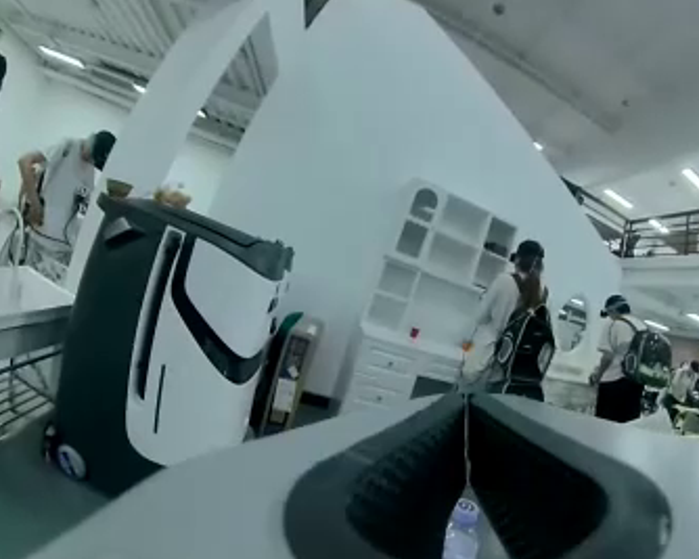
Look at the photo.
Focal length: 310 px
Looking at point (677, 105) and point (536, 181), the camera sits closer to point (536, 181).
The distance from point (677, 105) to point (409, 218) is 6.02 meters.
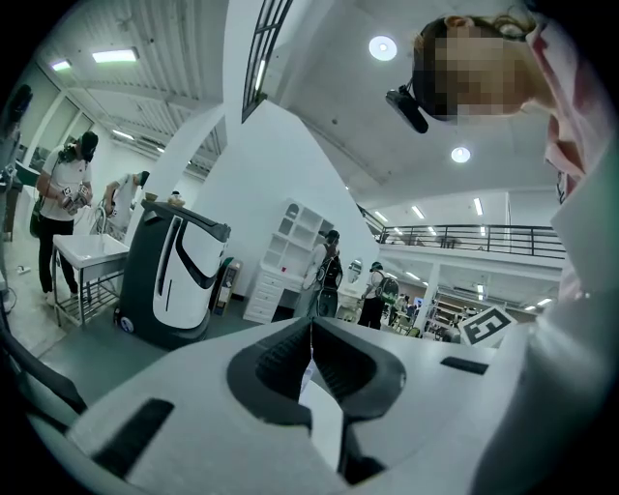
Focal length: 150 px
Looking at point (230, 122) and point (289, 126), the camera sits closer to point (230, 122).
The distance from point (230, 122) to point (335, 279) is 2.69 meters.
